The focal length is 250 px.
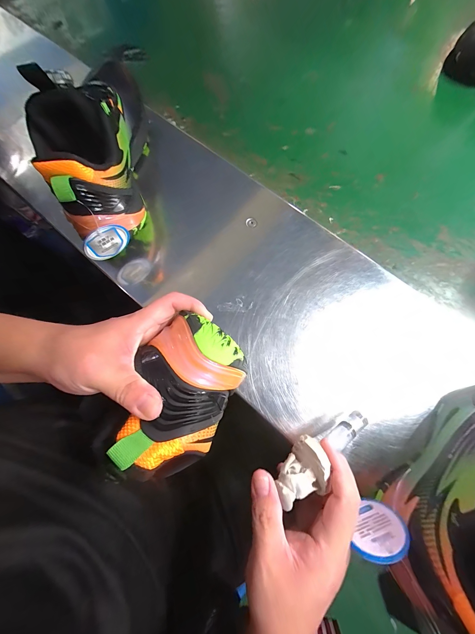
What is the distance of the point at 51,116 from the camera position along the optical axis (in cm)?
24.9

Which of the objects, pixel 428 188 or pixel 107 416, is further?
pixel 428 188

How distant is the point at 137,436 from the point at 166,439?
20 millimetres

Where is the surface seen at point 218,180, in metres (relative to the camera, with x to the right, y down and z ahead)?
(-0.029, -0.201, 0.374)

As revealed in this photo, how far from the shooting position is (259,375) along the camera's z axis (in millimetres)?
288

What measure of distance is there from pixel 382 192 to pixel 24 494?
558 mm

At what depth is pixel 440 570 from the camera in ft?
0.564

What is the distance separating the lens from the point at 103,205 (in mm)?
269

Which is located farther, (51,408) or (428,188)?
(428,188)

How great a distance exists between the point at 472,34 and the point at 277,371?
0.654m

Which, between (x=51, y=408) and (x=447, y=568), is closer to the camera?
(x=447, y=568)

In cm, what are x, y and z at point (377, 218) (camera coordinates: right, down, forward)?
(20.7, -14.5, 37.6)

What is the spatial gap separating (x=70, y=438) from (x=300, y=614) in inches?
9.92

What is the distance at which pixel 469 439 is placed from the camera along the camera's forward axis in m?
0.223

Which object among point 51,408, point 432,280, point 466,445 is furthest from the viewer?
point 432,280

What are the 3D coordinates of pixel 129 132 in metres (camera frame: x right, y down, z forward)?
(-0.141, -0.241, 0.332)

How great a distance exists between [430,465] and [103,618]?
0.995ft

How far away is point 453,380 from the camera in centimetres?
28.6

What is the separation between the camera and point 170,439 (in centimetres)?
17.5

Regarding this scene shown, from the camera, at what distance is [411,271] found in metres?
0.352

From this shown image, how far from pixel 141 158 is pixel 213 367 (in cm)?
35.9

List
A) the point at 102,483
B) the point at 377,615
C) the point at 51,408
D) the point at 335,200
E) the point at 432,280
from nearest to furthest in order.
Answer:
the point at 102,483, the point at 51,408, the point at 432,280, the point at 335,200, the point at 377,615

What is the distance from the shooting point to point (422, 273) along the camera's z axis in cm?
35.2
